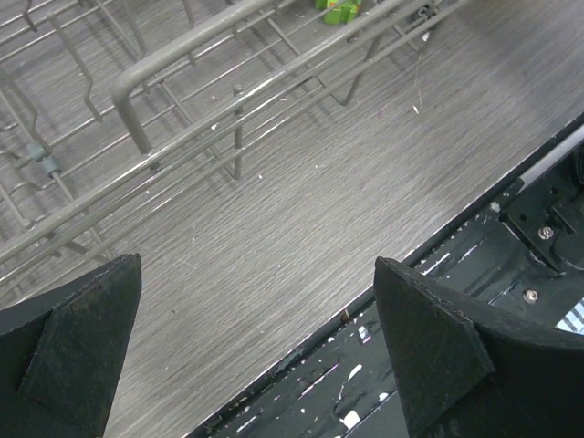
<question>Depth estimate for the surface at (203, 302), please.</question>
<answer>Approximately 304 mm.</answer>
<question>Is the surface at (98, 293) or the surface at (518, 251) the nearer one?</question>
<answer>It's the surface at (98, 293).</answer>
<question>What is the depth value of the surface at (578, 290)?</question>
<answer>Roughly 340 mm from the viewpoint.</answer>
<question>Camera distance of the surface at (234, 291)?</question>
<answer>Estimated at 309 mm.</answer>
